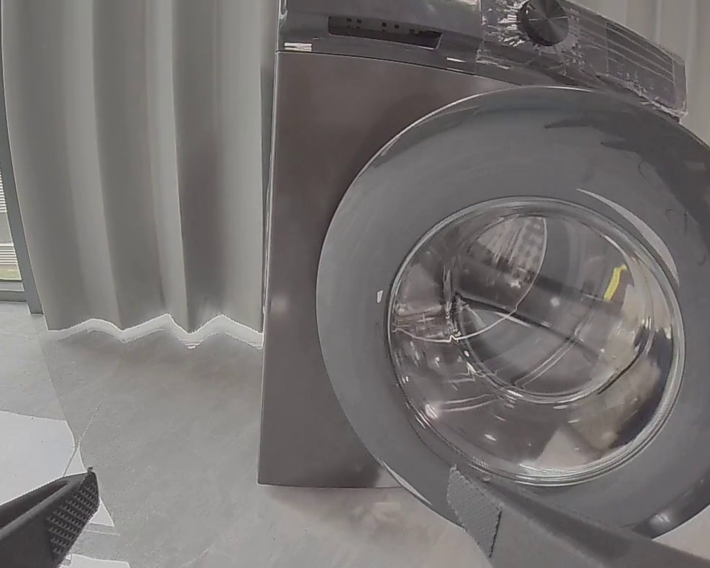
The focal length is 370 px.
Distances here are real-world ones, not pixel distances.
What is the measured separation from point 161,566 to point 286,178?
63.2 centimetres

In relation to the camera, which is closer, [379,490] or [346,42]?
[346,42]

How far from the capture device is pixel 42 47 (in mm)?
607

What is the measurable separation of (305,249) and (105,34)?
2.493ft

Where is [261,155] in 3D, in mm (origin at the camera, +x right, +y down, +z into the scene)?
(-209, -303, 834)

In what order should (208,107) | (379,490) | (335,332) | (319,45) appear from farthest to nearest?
(208,107) → (379,490) → (335,332) → (319,45)

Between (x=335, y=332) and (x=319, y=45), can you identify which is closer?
(x=319, y=45)

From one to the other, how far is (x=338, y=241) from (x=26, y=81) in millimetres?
908

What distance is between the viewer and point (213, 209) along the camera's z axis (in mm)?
909

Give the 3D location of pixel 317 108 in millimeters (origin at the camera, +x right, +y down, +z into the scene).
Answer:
(-35, -188, 382)

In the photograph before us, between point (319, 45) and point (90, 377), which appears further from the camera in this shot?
point (90, 377)

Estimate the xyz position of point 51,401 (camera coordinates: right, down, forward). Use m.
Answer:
(-0.726, 0.296, 0.695)

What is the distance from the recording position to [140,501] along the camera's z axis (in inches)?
21.94

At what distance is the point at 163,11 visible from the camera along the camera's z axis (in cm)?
65.5

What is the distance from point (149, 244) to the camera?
92.4 cm

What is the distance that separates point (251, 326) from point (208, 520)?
0.575m

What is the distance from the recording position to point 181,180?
0.815 meters

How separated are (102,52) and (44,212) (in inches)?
17.93

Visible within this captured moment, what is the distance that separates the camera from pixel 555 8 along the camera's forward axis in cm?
36.5

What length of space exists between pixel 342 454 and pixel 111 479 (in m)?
0.458

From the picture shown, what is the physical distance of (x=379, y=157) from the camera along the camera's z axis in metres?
0.385

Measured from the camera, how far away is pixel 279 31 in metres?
0.340

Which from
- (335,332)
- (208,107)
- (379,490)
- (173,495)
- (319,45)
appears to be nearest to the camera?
(319,45)
